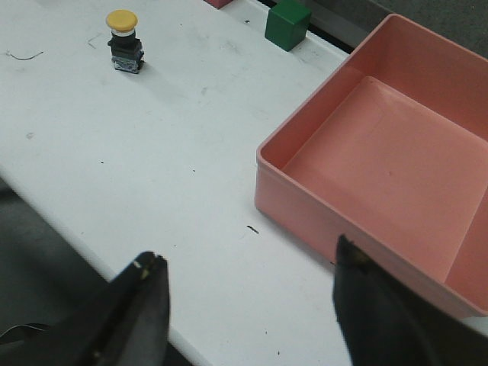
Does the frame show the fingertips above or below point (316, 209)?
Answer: Below.
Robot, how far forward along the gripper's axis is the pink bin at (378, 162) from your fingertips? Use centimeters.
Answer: Approximately 37 centimeters.
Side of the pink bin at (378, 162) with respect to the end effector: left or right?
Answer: Right.
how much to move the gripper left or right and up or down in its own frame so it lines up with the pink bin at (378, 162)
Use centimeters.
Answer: Right 17 centimeters; down 9 centimeters.
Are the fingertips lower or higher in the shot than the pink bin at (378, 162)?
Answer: Lower.
